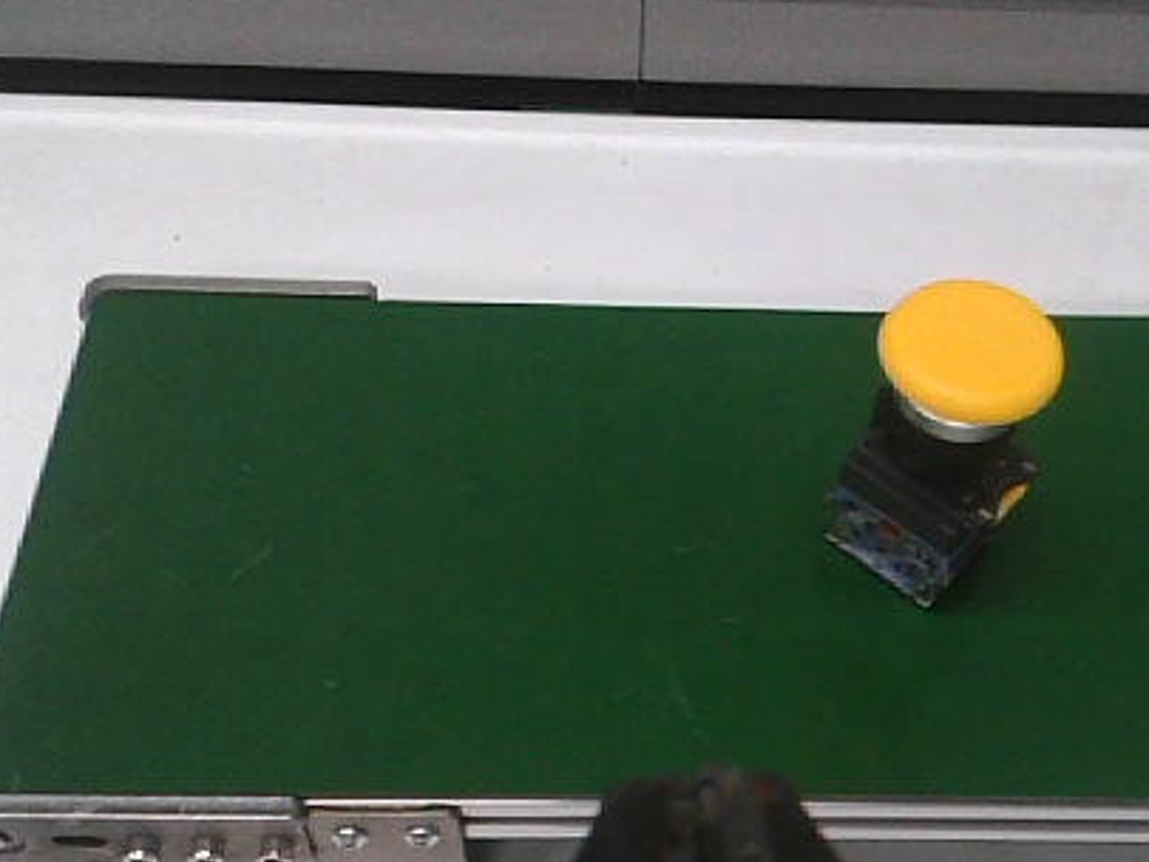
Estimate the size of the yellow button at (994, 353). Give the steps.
Real size ≈ 3.7 cm
Edges: (880, 353), (1062, 353)
Apparent size = 1062 - 880 = 182 px
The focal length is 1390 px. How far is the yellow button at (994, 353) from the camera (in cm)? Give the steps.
Distance from the camera = focal length × real size / apparent size = 1390 × 3.7 / 182 = 28.3 cm
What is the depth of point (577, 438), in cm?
36.2
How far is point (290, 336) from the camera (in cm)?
37.6
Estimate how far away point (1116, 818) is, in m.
0.317
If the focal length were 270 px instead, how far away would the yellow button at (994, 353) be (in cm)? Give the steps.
Distance from the camera = focal length × real size / apparent size = 270 × 3.7 / 182 = 5.5 cm
